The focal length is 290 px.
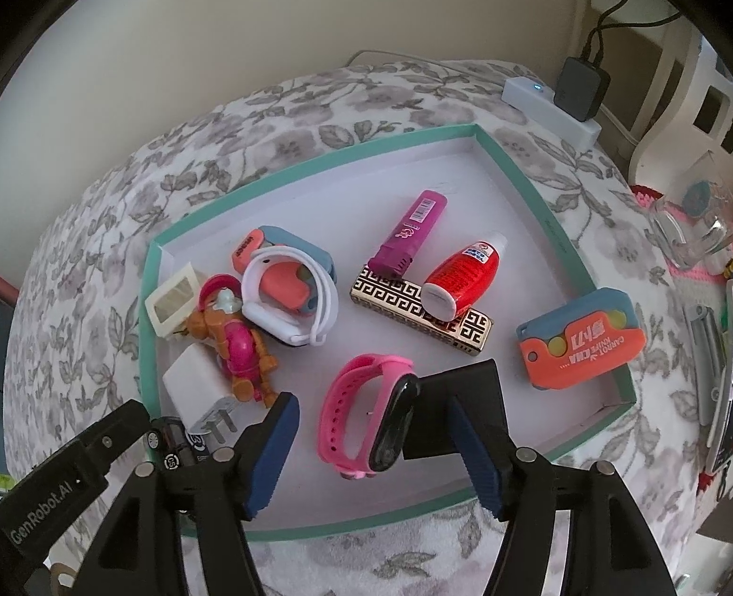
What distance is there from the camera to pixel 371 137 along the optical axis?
0.795 ft

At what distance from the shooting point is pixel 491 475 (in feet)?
0.210

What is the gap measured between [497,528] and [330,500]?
0.325ft

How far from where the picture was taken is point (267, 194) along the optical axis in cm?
21.0

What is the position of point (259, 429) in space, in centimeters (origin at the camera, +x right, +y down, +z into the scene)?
(-3.7, 4.4, 8.7)

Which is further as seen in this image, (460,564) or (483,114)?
(483,114)

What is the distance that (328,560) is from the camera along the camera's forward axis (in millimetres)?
119

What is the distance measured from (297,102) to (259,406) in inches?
13.27

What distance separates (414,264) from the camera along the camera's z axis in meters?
0.182

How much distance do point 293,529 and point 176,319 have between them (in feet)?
0.493

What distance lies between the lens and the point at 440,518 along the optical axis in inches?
4.85

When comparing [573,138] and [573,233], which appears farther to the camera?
[573,138]

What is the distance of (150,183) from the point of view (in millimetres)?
291

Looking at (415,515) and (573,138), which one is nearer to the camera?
(415,515)

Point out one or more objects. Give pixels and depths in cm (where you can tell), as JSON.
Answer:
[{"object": "white strap", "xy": [291, 299], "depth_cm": 16.3}, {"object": "black plug adapter", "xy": [582, 88]}, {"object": "white charger", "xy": [196, 385], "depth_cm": 14.3}, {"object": "glass", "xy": [698, 228]}, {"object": "gold patterned bar", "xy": [414, 309], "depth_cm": 15.4}, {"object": "red bottle", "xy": [461, 280], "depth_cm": 13.5}]

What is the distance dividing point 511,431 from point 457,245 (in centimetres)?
12.0

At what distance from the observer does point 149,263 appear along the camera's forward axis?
0.191 meters

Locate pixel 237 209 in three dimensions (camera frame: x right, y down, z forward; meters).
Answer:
(-0.104, -0.073, 0.212)
